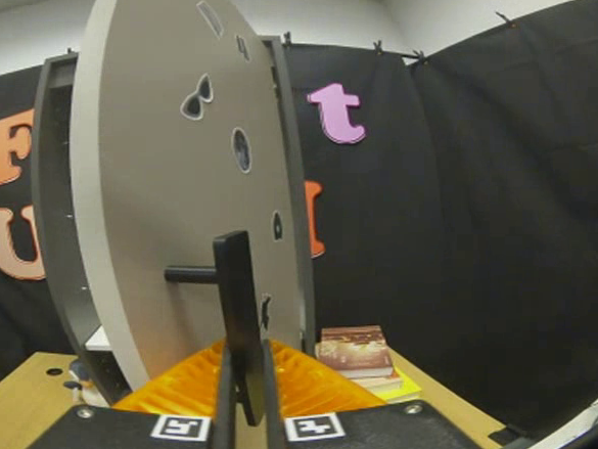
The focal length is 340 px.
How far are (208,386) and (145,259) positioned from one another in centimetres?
4.6

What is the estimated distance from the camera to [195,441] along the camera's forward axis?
48 mm

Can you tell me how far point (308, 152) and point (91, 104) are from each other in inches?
15.55

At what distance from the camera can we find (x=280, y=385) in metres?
0.085

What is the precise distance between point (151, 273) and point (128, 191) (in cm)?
2.8

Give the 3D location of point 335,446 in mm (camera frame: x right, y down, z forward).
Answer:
(9, 47, 48)

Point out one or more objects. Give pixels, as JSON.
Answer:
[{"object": "handle", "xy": [237, 301]}]

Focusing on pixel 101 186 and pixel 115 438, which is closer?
pixel 115 438

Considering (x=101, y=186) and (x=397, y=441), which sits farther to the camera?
(x=101, y=186)

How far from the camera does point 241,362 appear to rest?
0.101 meters

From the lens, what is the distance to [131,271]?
0.256 ft

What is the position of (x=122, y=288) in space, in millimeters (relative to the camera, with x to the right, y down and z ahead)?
(-45, 19, 74)

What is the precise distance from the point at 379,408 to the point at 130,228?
8.0cm

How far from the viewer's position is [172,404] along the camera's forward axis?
0.222 ft

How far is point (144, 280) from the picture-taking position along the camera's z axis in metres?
0.083

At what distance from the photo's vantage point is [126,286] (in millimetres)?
75

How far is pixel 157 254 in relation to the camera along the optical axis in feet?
0.295
